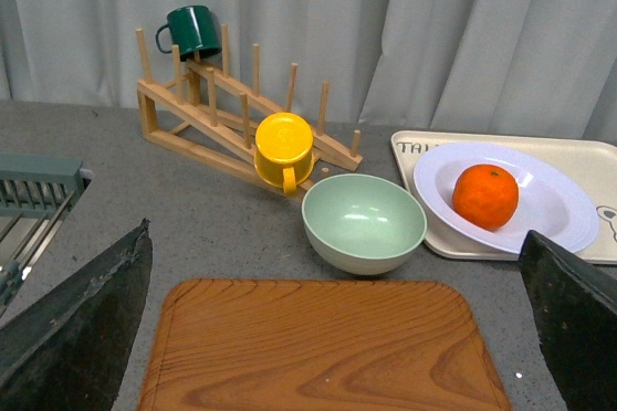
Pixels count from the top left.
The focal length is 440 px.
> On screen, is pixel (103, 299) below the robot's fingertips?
Yes.
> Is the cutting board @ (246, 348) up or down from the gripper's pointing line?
For pointing at the cutting board @ (246, 348), the required vertical shift in the gripper's frame is down.
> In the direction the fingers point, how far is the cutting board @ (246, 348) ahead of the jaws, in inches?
Ignoring sideways offset, the cutting board @ (246, 348) is ahead of the fingertips along the approach axis by 6.9 inches.
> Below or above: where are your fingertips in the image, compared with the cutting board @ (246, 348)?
In the image, the fingertips are above the cutting board @ (246, 348).
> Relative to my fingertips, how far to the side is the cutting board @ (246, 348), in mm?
Measured sideways from the fingers, the position of the cutting board @ (246, 348) is 50 millimeters left.
